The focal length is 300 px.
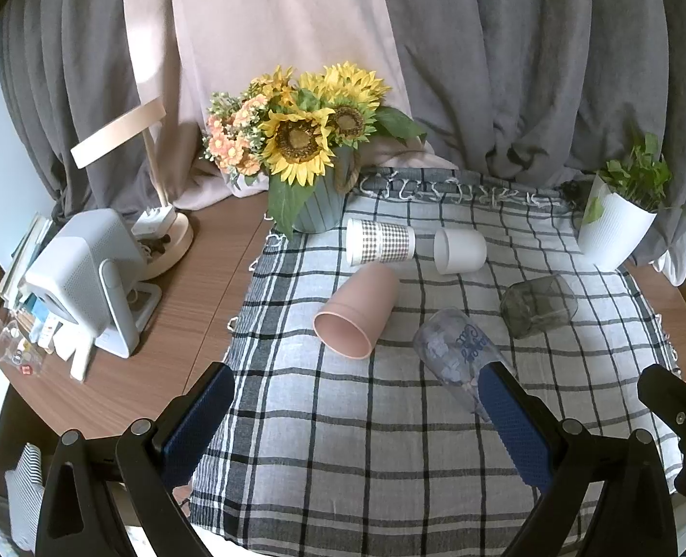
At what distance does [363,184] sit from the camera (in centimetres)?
56.4

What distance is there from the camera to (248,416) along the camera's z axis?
297 millimetres

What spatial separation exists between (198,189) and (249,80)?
30.8 cm

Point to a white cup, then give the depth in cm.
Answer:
[459, 252], 37.7 cm

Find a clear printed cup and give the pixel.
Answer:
(459,353)

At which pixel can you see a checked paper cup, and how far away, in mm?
[379,242], 404 mm

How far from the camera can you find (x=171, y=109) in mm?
491

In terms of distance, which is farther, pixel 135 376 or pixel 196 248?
pixel 196 248

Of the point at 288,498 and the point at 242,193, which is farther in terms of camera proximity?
the point at 242,193

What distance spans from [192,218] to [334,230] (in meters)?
0.333

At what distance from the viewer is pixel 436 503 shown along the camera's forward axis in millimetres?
217

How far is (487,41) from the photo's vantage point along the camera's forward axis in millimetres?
315

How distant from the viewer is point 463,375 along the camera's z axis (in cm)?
25.4

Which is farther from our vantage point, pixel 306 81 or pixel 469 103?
pixel 469 103

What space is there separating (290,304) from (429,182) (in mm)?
353

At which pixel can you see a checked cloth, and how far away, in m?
(360, 435), 0.277 m

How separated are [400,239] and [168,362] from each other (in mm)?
372

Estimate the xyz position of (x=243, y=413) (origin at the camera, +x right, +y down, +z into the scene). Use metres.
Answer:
(-0.114, 0.152, 0.299)

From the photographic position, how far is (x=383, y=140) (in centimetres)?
51.5

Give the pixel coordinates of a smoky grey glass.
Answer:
[539,306]

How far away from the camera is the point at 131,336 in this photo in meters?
0.344

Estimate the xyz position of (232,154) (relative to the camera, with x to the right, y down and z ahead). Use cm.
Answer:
(-12.7, -14.1, 30.3)

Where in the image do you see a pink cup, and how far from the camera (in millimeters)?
(357, 310), 305 millimeters
